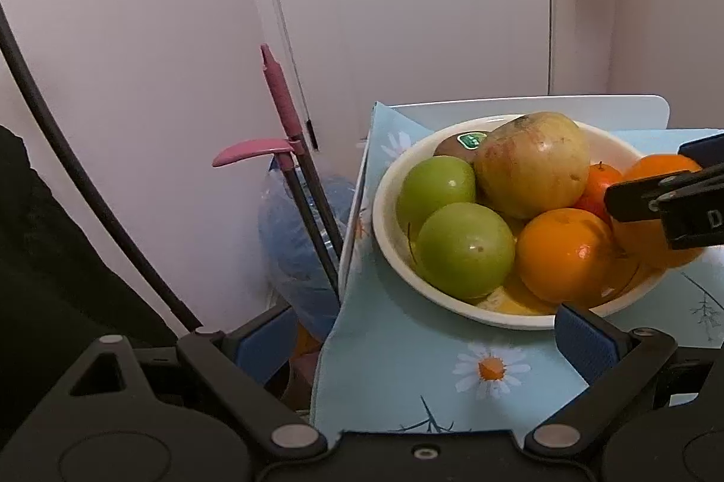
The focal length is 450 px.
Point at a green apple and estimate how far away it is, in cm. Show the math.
Pixel: (463, 245)
Opposite edges: (424, 225), (507, 274)
Apparent size = sqrt((507 - 424)^2 + (274 - 225)^2) = 96 px
Real size: about 5.2 cm
Distance from the camera = focal length * real size / apparent size = 450 * 5.2 / 96 = 24.4 cm
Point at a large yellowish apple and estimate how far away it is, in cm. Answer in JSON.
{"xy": [532, 164], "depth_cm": 24.7}
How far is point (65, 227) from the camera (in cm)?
34.1
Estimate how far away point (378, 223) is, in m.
0.273
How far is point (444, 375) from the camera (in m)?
0.229
